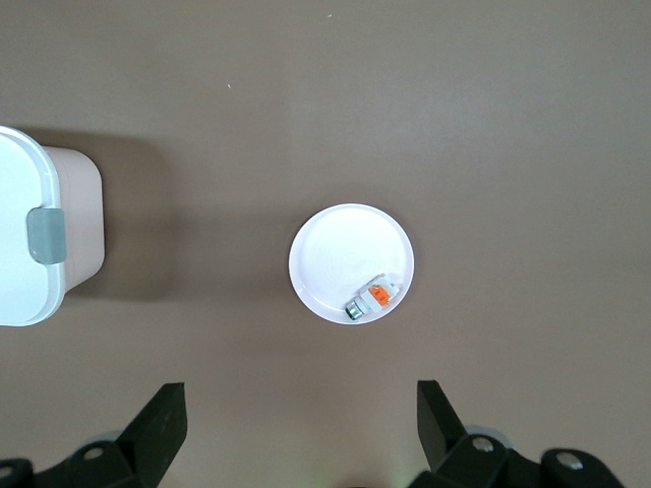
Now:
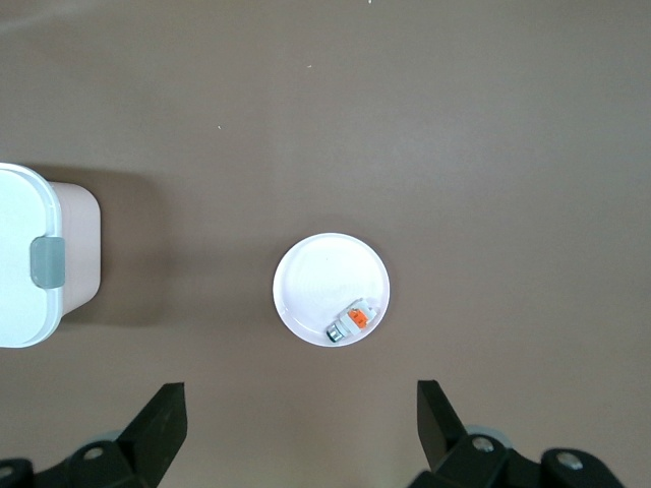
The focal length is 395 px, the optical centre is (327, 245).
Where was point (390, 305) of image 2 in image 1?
[413, 281]
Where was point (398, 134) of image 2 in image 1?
[427, 94]
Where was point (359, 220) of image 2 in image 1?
[382, 189]
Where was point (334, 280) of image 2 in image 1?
[354, 254]
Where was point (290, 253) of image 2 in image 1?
[307, 225]
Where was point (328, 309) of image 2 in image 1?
[347, 285]
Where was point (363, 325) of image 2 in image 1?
[385, 302]
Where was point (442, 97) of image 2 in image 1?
[478, 51]
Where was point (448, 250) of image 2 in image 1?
[477, 223]
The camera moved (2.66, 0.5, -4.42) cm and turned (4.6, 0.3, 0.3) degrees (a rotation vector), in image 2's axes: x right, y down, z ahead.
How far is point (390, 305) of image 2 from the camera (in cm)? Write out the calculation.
Match in image 1: (413, 281)
Lens distortion: small
Without the rotation = (413, 281) rotated by (-4.6, -0.3, -0.3) degrees = (412, 313)
Shift in x = 412 - 390 = 22 px
Pixels from centre = 412 - 327 = 85 px
Depth = (focal length * move right - pixels from centre * move ahead) / shift = (395 * 2.66 - 85 * (-4.42)) / 22 = (1050.7 - (-375.7)) / 22 = 1426.4 / 22 = 64.8 cm
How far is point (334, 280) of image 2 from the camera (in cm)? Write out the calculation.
Match in image 1: (354, 254)
Lens distortion: small
Without the rotation = (354, 254) rotated by (-4.6, -0.3, -0.3) degrees = (352, 286)
Shift in x = 352 - 334 = 18 px
Pixels from centre = 352 - 327 = 25 px
Depth = (focal length * move right - pixels from centre * move ahead) / shift = (395 * 2.66 - 25 * (-4.42)) / 18 = (1050.7 - (-110.5)) / 18 = 1161.2 / 18 = 64.5 cm
